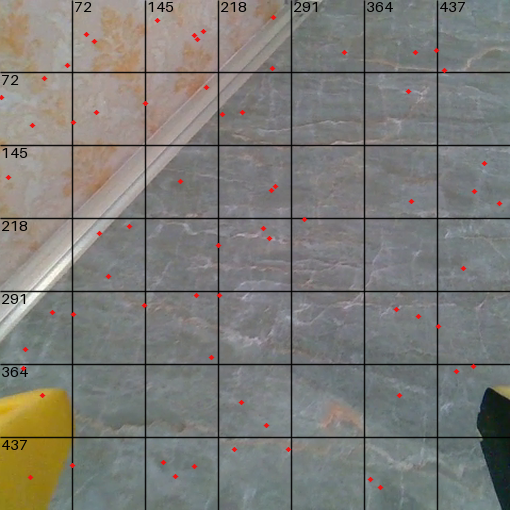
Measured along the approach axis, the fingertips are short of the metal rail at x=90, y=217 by eighteen centimetres.
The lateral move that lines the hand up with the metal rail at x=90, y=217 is eleven centimetres left.
